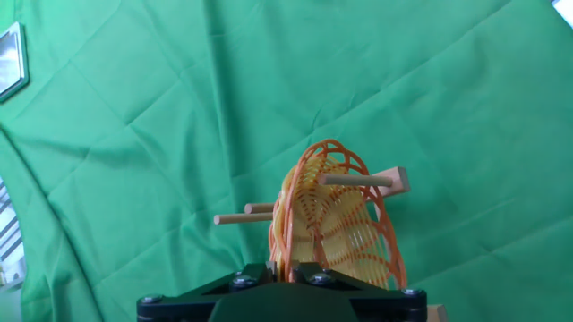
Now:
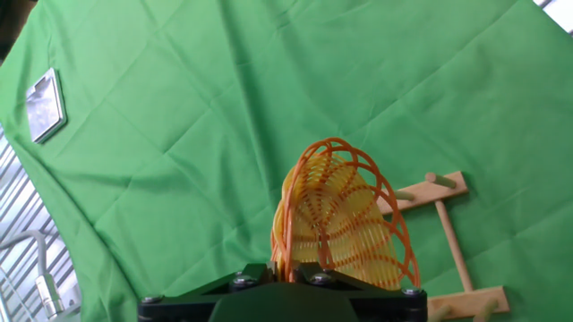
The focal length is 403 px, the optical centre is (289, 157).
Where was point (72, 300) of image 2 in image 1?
[17, 274]
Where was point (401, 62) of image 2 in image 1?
[389, 48]
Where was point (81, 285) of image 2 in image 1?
[27, 259]
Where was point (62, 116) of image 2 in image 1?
[23, 76]
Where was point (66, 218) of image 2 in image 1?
[19, 186]
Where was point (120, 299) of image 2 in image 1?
[66, 277]
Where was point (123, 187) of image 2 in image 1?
[80, 158]
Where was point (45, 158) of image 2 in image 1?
[2, 119]
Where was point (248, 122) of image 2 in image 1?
[218, 99]
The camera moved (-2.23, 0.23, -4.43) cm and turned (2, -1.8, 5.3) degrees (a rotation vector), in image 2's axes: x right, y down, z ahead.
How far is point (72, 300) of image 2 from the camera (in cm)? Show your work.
Match in image 1: (17, 274)
Lens distortion: small
With the camera's turn undone = (17, 274) rotated by (-2, 1.8, -5.3) degrees = (44, 311)
Disparity in x = 44 - 72 = -28 px
Pixels from centre = 44 - 289 = -245 px
Depth = (focal length · move right - pixels from centre · move ahead) / disparity = (403 · (-2.23) - (-245) · (-4.43)) / (-28) = (-898.69 - 1085.35) / (-28) = -1984.04 / (-28) = 70.9 cm
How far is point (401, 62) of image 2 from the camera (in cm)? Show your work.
Match in image 1: (389, 48)
Lens distortion: small
With the camera's turn undone = (389, 48) rotated by (-2, 1.8, -5.3) degrees = (392, 53)
Disparity in x = 392 - 401 = -9 px, too small to triangulate
Depth by eye ≈ 46.4 cm
